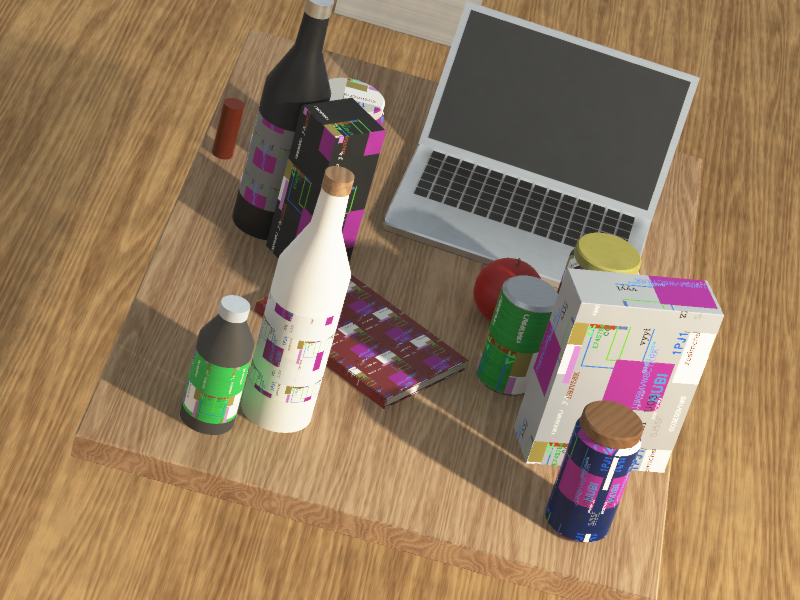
**the depth at the bottle at pixel (x=281, y=120)?**
296 centimeters

**Depth to the can at pixel (x=516, y=334), please.**
286 centimeters

**Please compare the box at pixel (x=318, y=150) and point (x=717, y=557) and say which is nearer to the camera.**
the box at pixel (x=318, y=150)

**Note to self: check how much farther point (x=1, y=131) is from the camera than the book at pixel (x=385, y=348).**
158 centimeters

